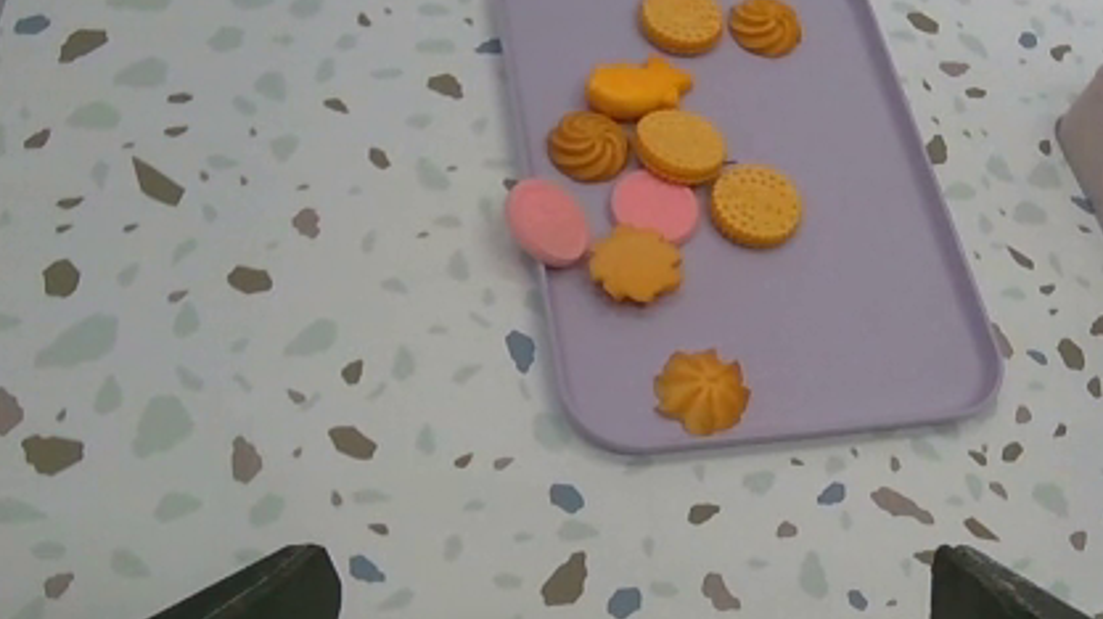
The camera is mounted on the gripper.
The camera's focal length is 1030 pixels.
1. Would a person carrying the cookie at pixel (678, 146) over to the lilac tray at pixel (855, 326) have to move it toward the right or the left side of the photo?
right
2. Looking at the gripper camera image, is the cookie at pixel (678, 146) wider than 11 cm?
No.
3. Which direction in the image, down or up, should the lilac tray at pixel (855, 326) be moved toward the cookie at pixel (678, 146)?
up
